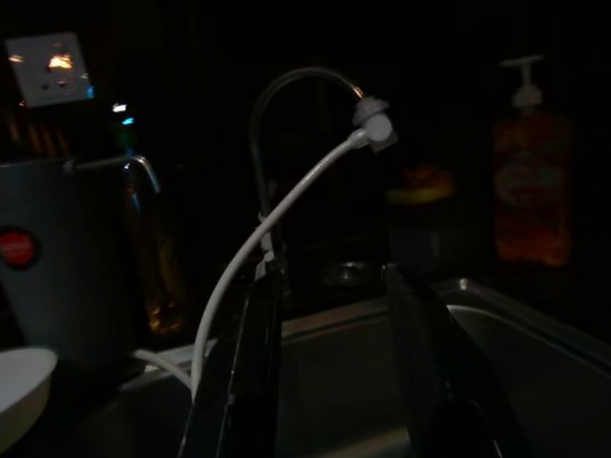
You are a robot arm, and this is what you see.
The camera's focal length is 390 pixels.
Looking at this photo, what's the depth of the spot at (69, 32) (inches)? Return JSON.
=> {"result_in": 19.2}
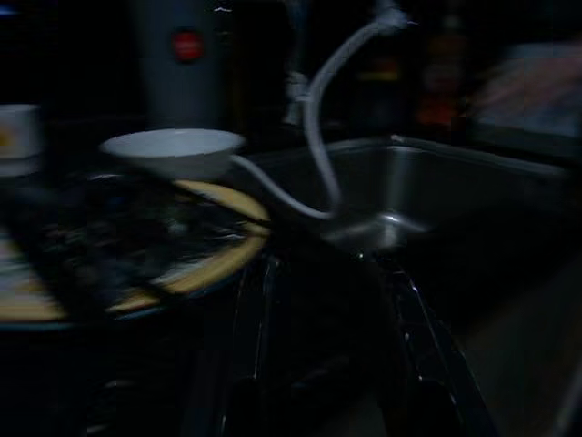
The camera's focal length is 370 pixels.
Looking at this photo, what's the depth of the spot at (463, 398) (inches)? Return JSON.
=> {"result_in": 2.4}
